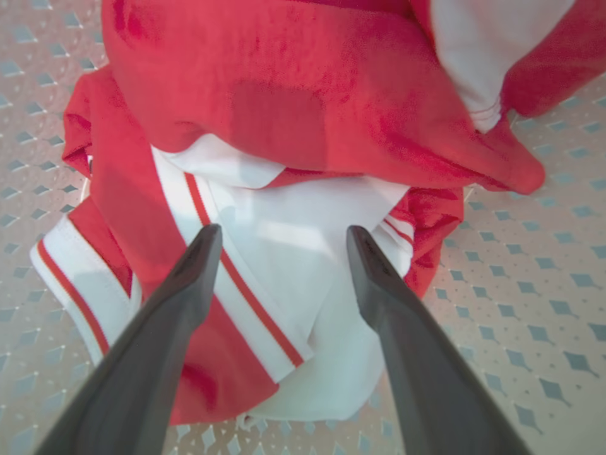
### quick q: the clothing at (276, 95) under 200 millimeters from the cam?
Yes.

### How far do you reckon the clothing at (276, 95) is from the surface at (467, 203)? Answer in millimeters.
Roughly 142 millimeters.

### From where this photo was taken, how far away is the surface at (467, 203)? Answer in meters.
I'd say 0.195 meters.

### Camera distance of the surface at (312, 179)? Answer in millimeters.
Approximately 139 millimeters.

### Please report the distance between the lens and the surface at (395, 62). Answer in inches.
Roughly 4.5 inches from the viewpoint.

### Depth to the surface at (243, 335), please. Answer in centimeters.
I'd estimate 13.0 centimeters.

